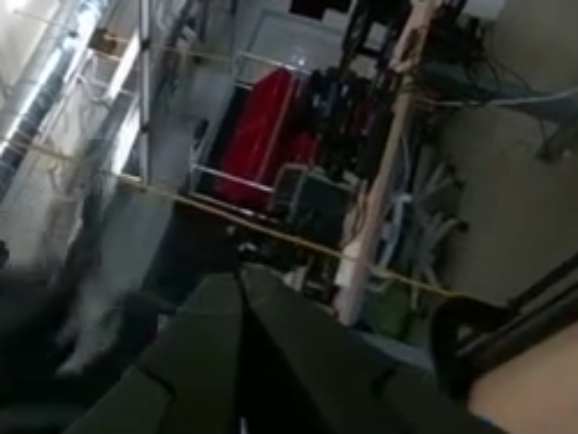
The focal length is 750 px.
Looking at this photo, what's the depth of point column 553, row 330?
roughly 65.9 centimeters
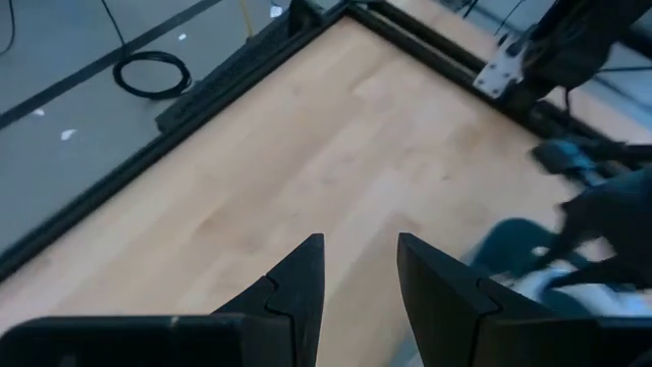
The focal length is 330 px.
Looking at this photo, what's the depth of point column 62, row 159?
roughly 133.2 centimeters
